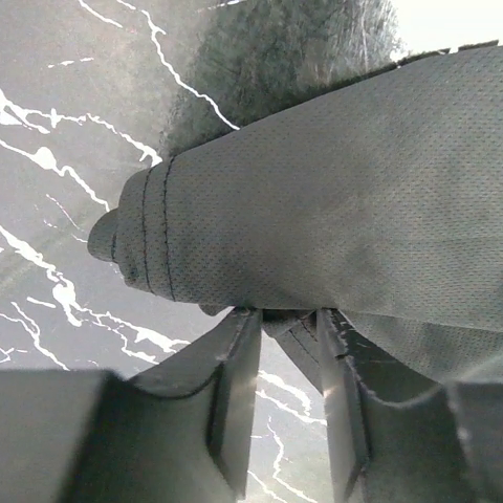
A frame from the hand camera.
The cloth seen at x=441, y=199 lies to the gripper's right.
